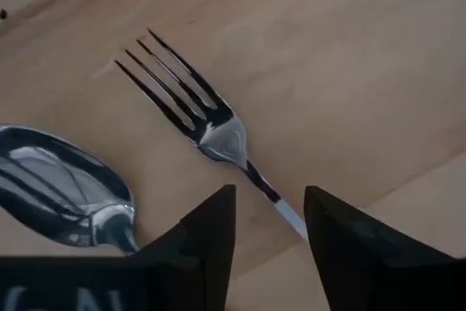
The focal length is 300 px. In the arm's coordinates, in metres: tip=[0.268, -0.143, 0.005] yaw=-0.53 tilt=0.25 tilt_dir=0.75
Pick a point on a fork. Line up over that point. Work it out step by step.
Fork: at (204, 129)
Going straight down, the gripper lands at: (269, 191)
Offset right in the picture ≈ -0.027 m
Offset up in the picture ≈ 0.026 m
Picture right, in the arm's axes = (cos(yaw), sin(yaw)) = (cos(-0.53), sin(-0.53)) = (0.863, -0.506)
Picture up, in the arm's axes = (-sin(yaw), cos(yaw)) = (0.506, 0.863)
Move = offset right × picture right + offset up × picture up = -0.027 × (0.863, -0.506) + 0.026 × (0.506, 0.863) = (-0.010, 0.036) m
New position = tip + move = (0.268, -0.143) + (-0.010, 0.036) = (0.258, -0.107) m
Distance to move = √((-0.010)² + 0.036²) = 0.037 m
Lined up already (within 0.02 m)? 0.037 ≥ 0.02, so no
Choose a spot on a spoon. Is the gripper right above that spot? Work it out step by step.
Spoon: at (48, 187)
Going straight down, the gripper lands at: (269, 191)
Offset right in the picture ≈ -0.087 m
Offset up in the picture ≈ 0.004 m
Picture right, in the arm's axes = (cos(yaw), sin(yaw)) = (cos(-0.53), sin(-0.53)) = (0.863, -0.506)
Picture up, in the arm's axes = (-sin(yaw), cos(yaw)) = (0.506, 0.863)
Move = offset right × picture right + offset up × picture up = -0.087 × (0.863, -0.506) + 0.004 × (0.506, 0.863) = (-0.073, 0.047) m
New position = tip + move = (0.268, -0.143) + (-0.073, 0.047) = (0.195, -0.096) m
Distance to move = √((-0.073)² + 0.047²) = 0.087 m
Lined up (within 0.02 m)? 0.087 ≥ 0.02, so no
